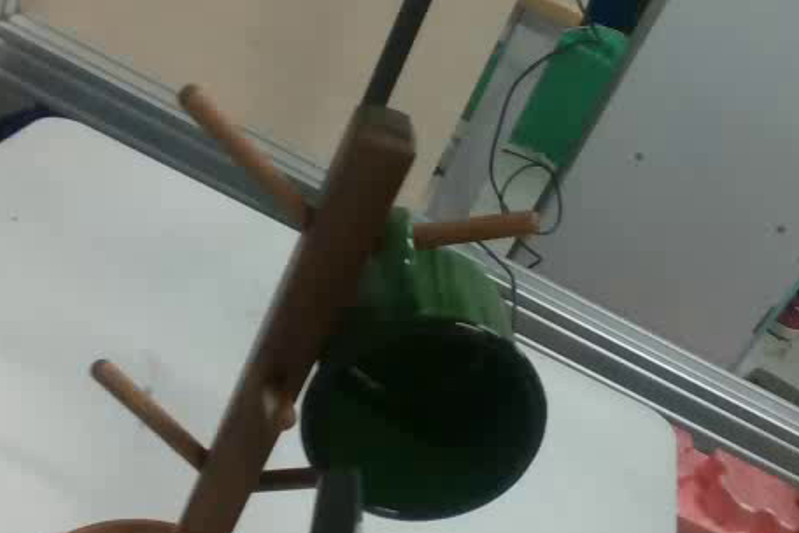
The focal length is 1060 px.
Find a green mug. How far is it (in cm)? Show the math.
Position in the image: (423, 398)
Edge pixels: (376, 512), (489, 279)
Size in pixels = sqrt((489 - 376)**2 + (512 - 279)**2) = 259 px
Real size ~ 10.4 cm
Distance from the camera = focal length * real size / size in pixels = 1060 * 10.4 / 259 = 42.6 cm
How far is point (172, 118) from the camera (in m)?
1.08
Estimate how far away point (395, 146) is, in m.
0.35
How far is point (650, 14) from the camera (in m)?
1.22
